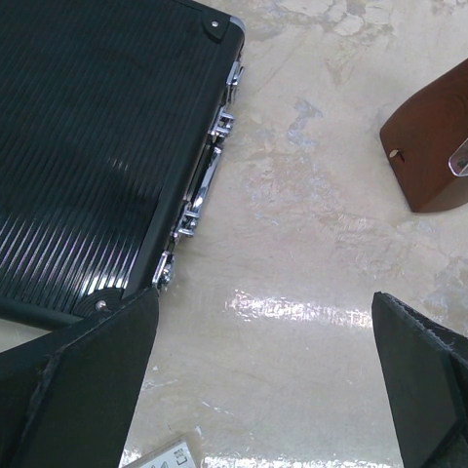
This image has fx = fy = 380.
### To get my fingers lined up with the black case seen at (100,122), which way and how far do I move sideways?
Maybe 5.1 in to the left.

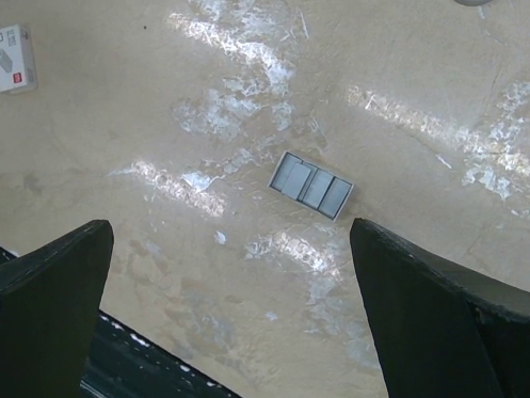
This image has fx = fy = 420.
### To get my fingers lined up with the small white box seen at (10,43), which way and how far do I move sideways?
Maybe 7.8 in to the left.

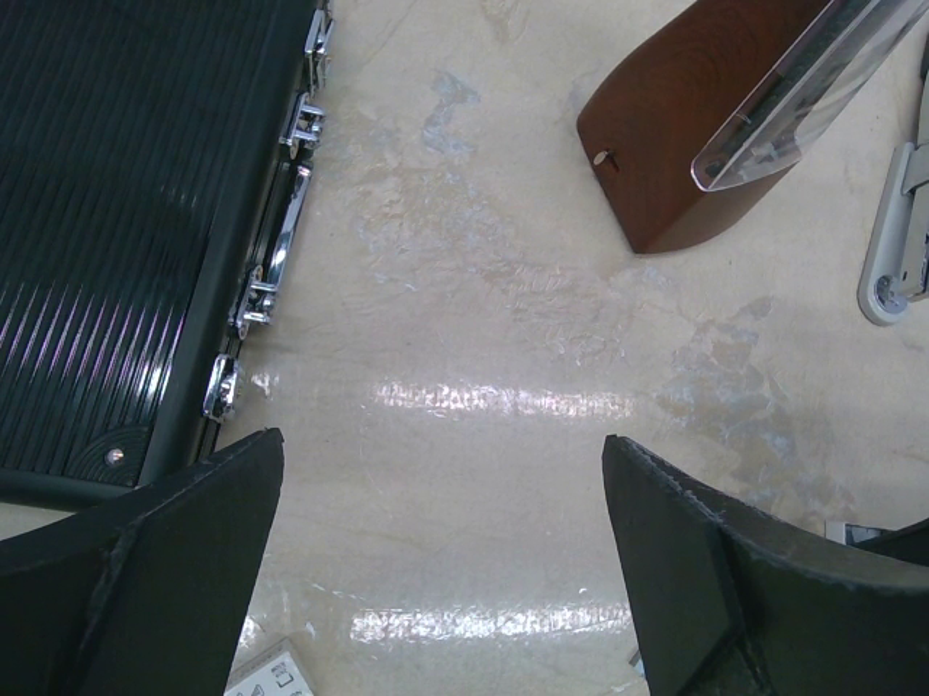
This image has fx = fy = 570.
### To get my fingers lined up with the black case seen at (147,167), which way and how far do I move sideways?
Maybe 5.2 in to the left.

